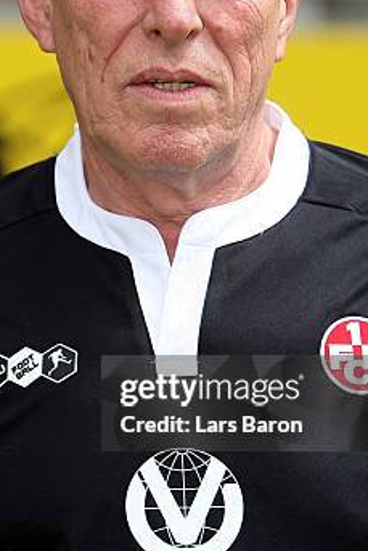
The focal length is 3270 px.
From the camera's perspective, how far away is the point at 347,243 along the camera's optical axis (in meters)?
4.08

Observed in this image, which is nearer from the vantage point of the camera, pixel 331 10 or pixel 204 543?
pixel 204 543

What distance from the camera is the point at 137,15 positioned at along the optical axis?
3879mm

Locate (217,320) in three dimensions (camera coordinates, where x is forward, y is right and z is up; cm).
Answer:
(398, 4, -5)

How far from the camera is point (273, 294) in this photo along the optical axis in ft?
13.1

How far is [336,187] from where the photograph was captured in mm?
4199

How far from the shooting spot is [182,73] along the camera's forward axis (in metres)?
3.84

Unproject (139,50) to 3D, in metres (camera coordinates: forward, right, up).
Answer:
(3.87, -0.05, 0.27)

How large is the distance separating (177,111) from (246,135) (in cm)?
18

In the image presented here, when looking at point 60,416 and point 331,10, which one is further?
point 331,10

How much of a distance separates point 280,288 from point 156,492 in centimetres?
31

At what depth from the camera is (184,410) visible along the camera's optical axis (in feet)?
13.1

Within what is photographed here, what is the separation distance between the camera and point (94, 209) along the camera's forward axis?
4.15 meters

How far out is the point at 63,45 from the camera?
13.4 feet

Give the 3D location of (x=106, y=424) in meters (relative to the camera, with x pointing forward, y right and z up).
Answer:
(3.94, -0.09, -0.18)

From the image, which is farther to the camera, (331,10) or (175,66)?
(331,10)

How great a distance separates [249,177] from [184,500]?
47 cm

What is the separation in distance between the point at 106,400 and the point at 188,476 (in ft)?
0.46

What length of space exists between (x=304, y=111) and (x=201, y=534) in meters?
6.40

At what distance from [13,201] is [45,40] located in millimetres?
215

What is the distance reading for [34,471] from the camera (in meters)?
3.90
